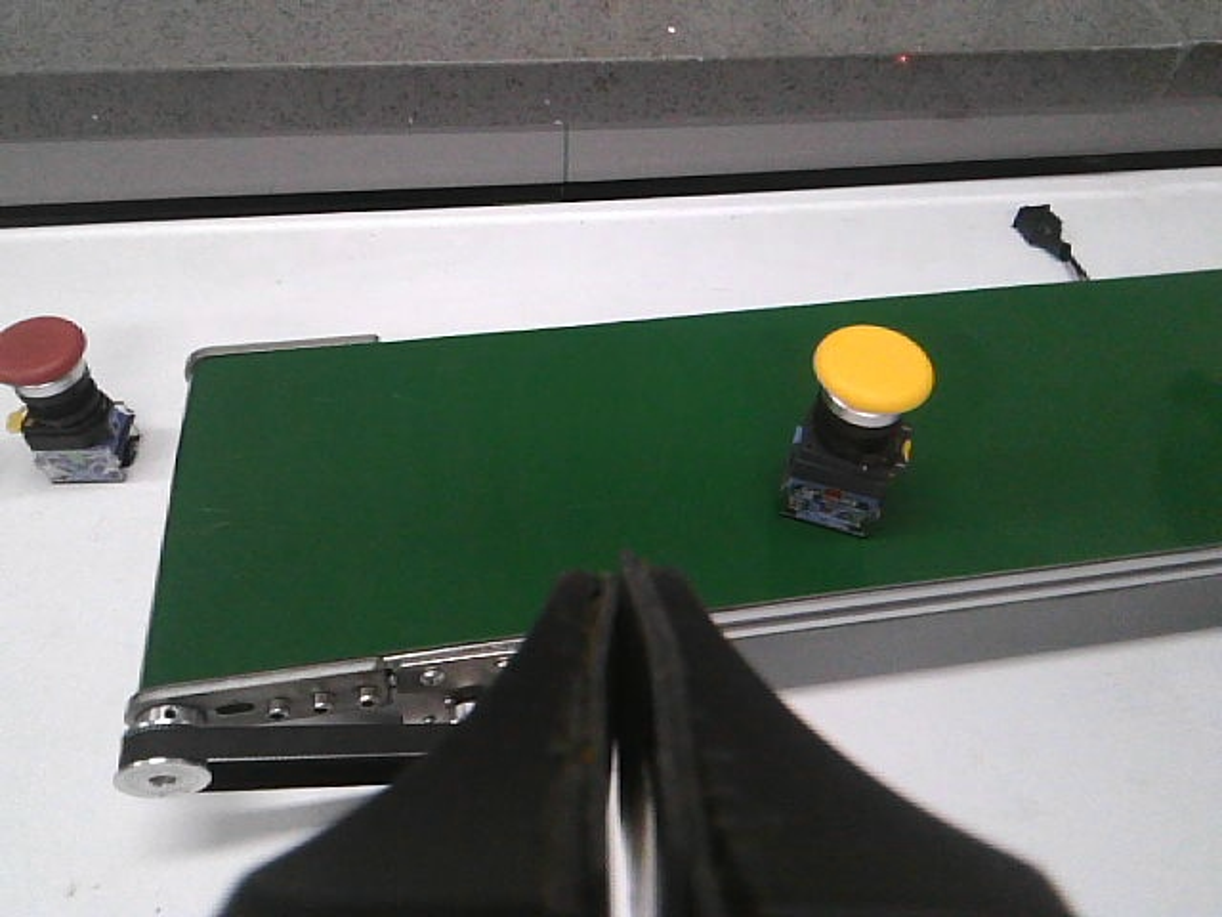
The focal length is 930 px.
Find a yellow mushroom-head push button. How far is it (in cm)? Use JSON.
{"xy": [850, 444], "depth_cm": 31.7}
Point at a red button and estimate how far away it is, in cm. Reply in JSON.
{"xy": [41, 348], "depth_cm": 38.6}
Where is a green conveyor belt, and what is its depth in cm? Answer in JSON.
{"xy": [379, 497], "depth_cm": 35.3}
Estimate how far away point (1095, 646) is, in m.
0.40
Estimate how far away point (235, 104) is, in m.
0.51
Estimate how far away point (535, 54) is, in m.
0.52
